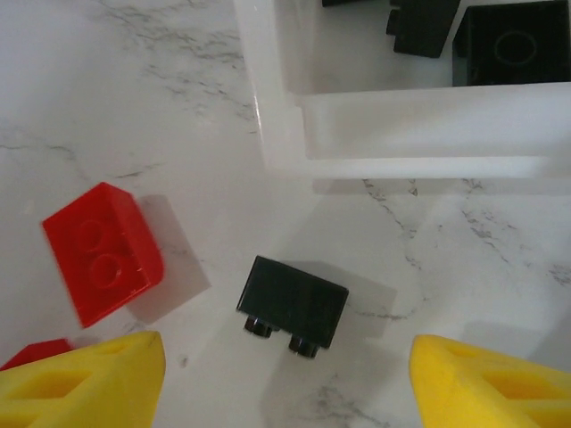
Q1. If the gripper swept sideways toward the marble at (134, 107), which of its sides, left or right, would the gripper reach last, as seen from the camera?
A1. Left.

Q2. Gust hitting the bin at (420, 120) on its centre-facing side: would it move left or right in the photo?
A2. Right.

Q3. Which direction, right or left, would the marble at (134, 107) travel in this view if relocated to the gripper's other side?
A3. Right.

